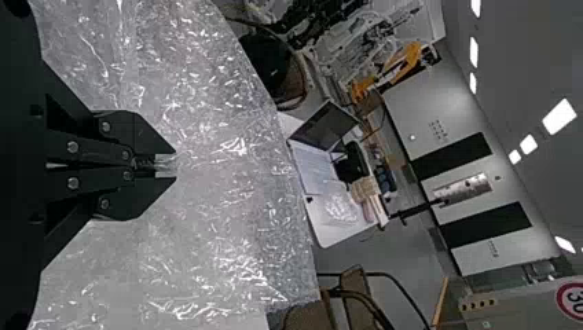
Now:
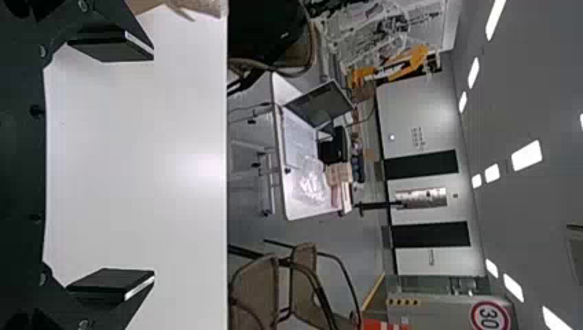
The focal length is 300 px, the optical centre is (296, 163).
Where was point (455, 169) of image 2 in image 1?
[488, 151]
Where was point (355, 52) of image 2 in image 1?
[350, 68]
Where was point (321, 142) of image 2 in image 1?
[336, 162]
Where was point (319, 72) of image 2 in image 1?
[321, 95]
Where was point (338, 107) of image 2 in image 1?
[344, 125]
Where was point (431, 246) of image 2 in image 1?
[489, 237]
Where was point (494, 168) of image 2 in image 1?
[528, 139]
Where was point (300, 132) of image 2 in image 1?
[313, 159]
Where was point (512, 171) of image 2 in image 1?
[549, 136]
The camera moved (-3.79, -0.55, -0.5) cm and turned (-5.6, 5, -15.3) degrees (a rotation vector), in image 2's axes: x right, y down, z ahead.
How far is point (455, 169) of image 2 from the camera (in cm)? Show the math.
Same point in image 1: (488, 151)
Lens distortion: small
Corrected for the turn = (488, 151) rotated by (5.6, -5, 15.3) degrees = (454, 169)
Parallax in x = 454 - 455 = -1 px, too small to triangulate
Estimated depth: about 909.3 cm
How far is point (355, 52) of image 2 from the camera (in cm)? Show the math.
Same point in image 1: (350, 68)
Lens distortion: small
Corrected for the turn = (350, 68) rotated by (5.6, -5, 15.3) degrees = (352, 51)
Parallax in x = 352 - 355 = -3 px, too small to triangulate
Estimated depth: about 519.7 cm
